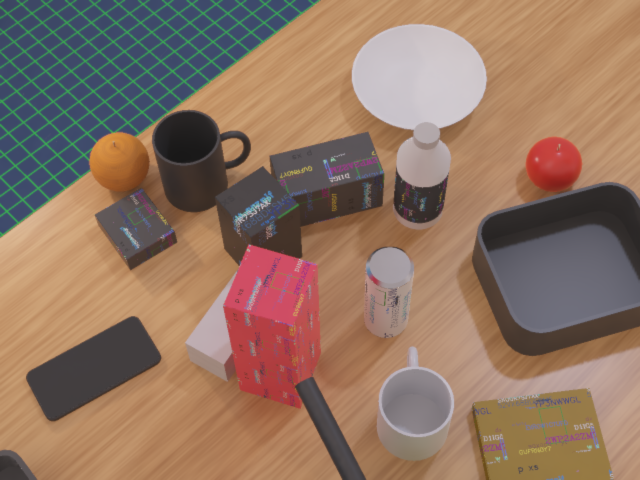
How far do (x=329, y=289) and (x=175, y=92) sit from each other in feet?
4.290

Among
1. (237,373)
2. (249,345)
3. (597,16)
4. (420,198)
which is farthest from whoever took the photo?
(597,16)

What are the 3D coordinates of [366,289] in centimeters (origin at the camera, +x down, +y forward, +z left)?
(5.6, 122.9, -5.2)

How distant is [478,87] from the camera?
1451 millimetres

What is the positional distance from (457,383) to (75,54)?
163.2cm

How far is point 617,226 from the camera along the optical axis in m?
1.370

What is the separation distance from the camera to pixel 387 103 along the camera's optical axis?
4.827 ft

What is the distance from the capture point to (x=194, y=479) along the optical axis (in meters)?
1.217

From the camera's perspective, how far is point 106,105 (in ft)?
8.248

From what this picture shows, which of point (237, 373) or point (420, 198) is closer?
point (237, 373)

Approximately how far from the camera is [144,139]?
1.453 m

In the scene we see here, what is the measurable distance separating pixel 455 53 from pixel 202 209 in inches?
16.14

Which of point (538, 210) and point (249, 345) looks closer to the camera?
point (249, 345)

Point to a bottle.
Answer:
[421,178]

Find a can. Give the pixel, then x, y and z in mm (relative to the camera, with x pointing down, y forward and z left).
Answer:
(388, 291), at (56, 1193, -75)

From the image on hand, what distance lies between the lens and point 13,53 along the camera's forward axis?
8.520 feet

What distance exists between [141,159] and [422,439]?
50.3cm

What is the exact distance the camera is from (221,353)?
1239 mm

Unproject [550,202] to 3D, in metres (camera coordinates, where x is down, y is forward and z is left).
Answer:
(-0.045, 1.326, -0.280)
